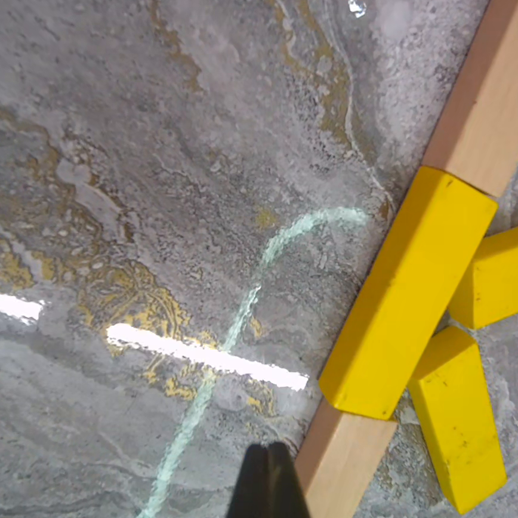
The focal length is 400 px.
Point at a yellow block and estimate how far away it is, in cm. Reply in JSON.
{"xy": [445, 213], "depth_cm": 14.2}
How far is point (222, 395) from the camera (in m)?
0.153
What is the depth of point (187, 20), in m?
0.115
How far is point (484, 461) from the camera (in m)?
0.190
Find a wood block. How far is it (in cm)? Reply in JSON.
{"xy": [345, 440], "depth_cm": 15.9}
